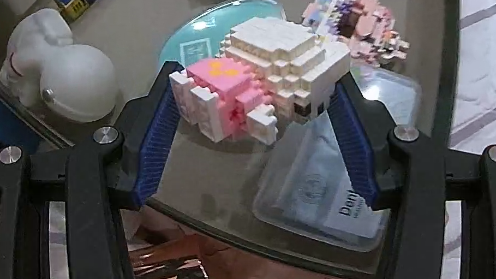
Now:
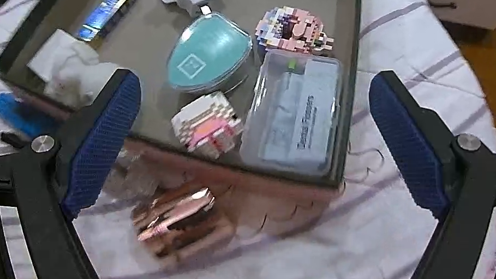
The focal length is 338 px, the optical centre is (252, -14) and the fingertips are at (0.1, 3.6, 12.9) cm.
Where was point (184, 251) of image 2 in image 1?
out of view
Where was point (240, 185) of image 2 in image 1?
[252, 250]
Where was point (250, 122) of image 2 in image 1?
[274, 161]
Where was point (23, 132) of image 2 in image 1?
out of view
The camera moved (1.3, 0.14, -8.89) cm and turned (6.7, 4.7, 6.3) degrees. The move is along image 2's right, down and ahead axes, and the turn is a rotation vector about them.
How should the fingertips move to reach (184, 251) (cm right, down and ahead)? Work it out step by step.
In image 1: out of view, so can't triangulate
Estimated depth: about 15.2 cm
Right of the camera: about -4.0 cm
Down from the camera: about 15.8 cm
Offset = (right, down, depth) - fingertips = (-4.0, 15.8, 15.2) - (0.1, 3.6, 12.9) = (-4.1, 12.2, 2.3) cm
Would closing now pinch that exact spot? no
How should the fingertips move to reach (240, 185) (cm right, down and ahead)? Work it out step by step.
In image 1: (252, 250)
Lens distortion: too large to triangulate
Estimated depth: about 18.9 cm
Right of the camera: about -0.7 cm
Down from the camera: about 12.7 cm
Offset = (right, down, depth) - fingertips = (-0.7, 12.7, 18.9) - (0.1, 3.6, 12.9) = (-0.8, 9.1, 6.0) cm
Would closing now pinch that exact spot? no
